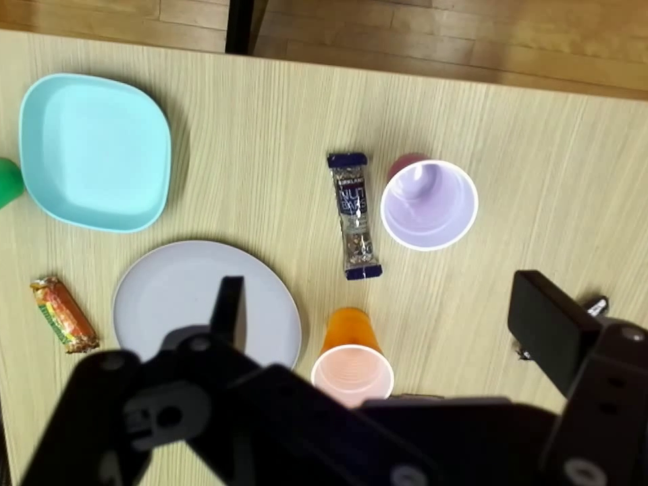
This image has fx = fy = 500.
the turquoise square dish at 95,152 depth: 60.1 cm
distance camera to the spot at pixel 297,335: 67.5 cm
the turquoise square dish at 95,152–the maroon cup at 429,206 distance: 41.2 cm
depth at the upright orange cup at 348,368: 65.0 cm
